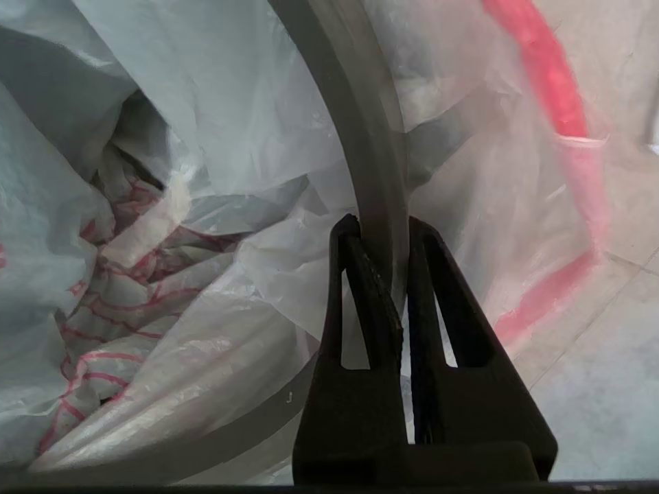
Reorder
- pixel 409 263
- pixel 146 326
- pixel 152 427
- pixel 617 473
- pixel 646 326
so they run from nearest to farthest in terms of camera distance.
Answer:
pixel 409 263 → pixel 152 427 → pixel 146 326 → pixel 646 326 → pixel 617 473

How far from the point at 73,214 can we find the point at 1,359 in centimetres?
7.2

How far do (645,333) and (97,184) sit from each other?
1.882 ft

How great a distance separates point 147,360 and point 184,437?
40 mm

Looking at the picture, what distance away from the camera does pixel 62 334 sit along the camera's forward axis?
219mm

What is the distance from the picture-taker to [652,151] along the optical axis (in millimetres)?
380

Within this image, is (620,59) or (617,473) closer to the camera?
(620,59)

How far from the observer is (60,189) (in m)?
0.21

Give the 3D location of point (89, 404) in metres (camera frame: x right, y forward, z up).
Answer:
(-0.106, 0.201, -0.070)

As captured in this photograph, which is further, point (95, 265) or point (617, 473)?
point (617, 473)

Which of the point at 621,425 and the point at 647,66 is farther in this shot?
the point at 621,425

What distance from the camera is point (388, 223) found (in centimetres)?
11.3

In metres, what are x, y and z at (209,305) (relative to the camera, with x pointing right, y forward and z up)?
(-0.056, 0.211, -0.028)

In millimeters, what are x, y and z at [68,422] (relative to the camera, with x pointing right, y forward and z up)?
(-111, 193, -75)

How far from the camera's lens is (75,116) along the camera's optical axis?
0.23m

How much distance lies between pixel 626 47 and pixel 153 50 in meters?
0.36

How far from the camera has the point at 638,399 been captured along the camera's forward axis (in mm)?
553

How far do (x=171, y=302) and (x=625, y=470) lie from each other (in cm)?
73.2

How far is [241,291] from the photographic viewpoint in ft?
0.69

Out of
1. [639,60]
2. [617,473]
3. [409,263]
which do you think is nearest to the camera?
[409,263]

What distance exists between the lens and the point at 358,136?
0.11m

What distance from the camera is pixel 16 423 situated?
0.611ft

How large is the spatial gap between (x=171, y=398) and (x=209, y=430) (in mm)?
21
